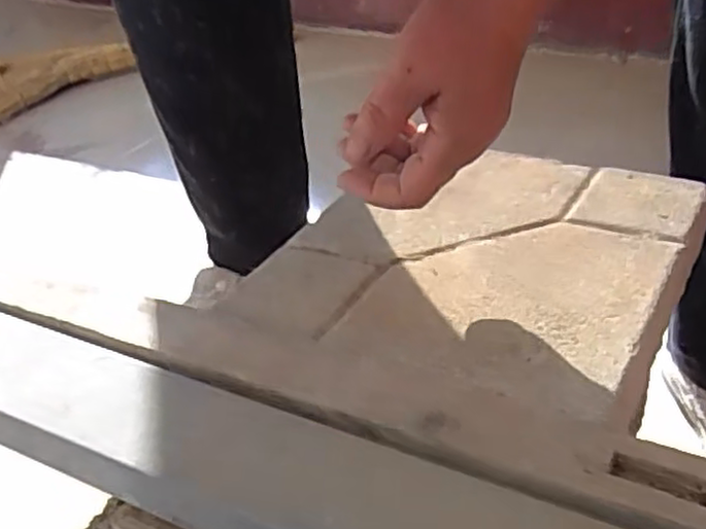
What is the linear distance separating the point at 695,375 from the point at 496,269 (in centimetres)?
23.0

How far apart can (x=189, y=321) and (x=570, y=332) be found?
0.206 m

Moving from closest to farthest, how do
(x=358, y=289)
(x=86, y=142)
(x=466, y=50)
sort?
(x=466, y=50) < (x=358, y=289) < (x=86, y=142)

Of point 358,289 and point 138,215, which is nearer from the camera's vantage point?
point 358,289

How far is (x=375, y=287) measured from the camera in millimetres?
416

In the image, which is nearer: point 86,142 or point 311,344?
point 311,344

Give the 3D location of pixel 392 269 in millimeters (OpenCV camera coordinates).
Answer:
(24, 3, 429)

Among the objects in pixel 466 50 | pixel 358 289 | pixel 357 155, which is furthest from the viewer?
pixel 358 289

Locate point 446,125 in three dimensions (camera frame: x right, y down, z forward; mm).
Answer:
(45, -65, 346)

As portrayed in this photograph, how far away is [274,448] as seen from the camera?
331 millimetres

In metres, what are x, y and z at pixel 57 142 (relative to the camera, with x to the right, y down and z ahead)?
(-0.442, -0.182, 1.208)

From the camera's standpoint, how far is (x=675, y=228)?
41.4 cm

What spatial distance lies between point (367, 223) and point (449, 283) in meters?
0.091

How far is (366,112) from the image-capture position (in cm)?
35.5

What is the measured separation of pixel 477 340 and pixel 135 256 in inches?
38.30

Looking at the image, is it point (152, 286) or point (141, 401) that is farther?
point (152, 286)

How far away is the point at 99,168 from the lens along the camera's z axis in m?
1.227

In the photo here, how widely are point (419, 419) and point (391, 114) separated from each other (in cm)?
14.2

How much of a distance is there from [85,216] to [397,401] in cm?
98.5

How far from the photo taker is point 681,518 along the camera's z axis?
25.5cm

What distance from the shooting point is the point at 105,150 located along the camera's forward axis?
1.238 metres

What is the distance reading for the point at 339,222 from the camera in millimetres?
483

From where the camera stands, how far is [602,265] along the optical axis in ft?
1.303
